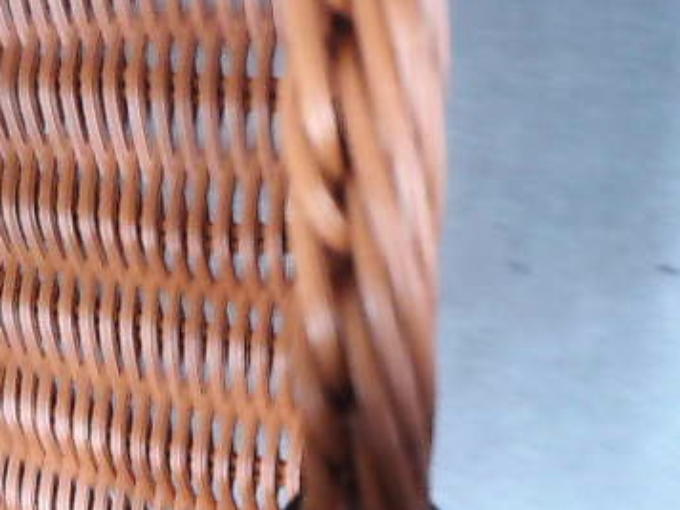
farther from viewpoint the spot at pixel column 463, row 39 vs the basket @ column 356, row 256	The spot at pixel column 463, row 39.
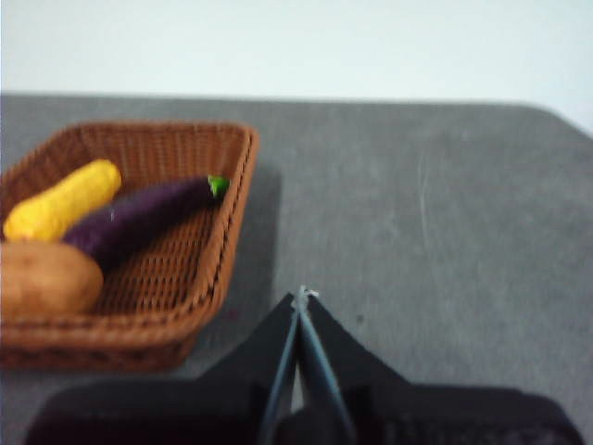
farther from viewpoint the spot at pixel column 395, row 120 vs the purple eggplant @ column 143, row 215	The spot at pixel column 395, row 120.
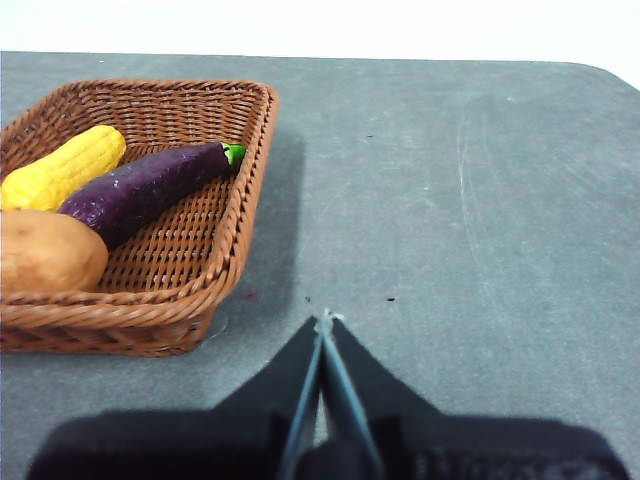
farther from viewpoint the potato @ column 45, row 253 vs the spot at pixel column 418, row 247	The spot at pixel column 418, row 247.
